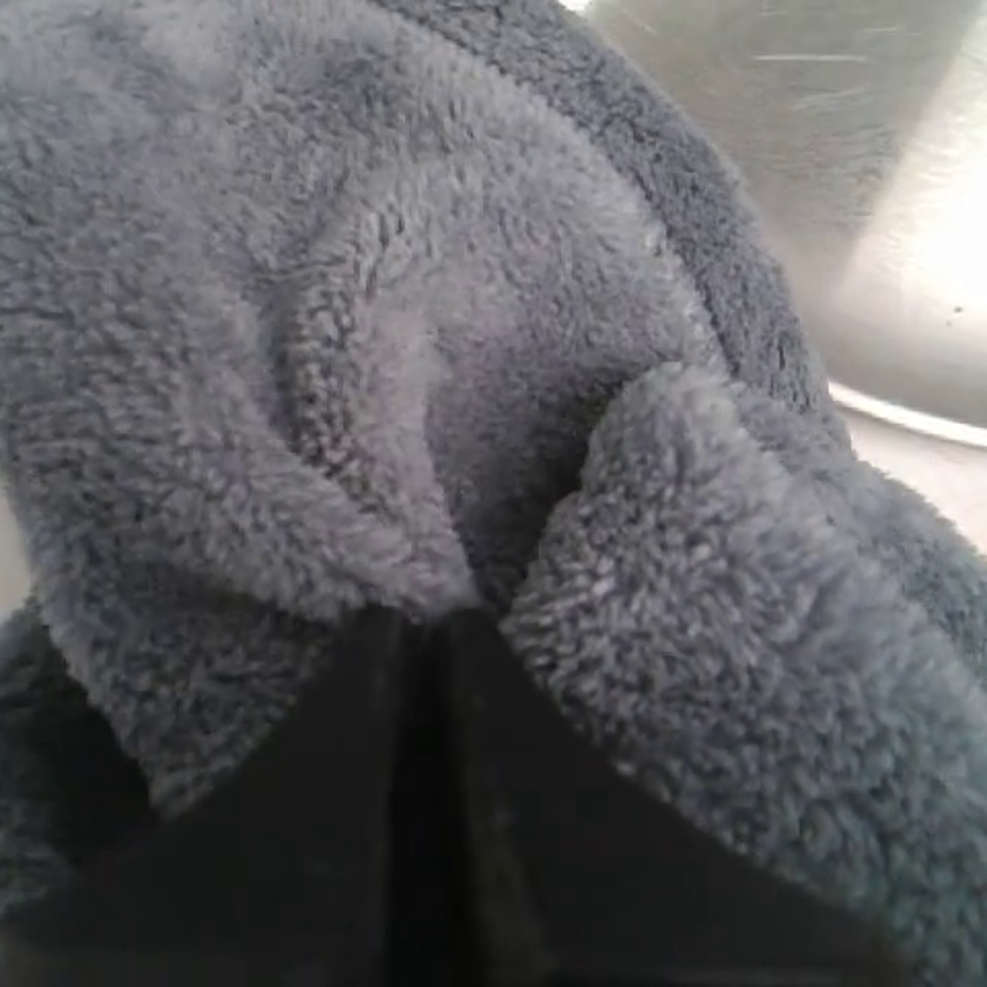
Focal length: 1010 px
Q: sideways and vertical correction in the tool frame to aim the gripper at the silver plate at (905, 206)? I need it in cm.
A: 8.6 centimeters to the right; 5.1 centimeters up.
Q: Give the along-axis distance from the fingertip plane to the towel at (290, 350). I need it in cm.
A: About 2.0 centimeters.
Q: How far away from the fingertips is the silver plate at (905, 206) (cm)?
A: About 12.8 centimeters.
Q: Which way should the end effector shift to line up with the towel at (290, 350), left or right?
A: Left.
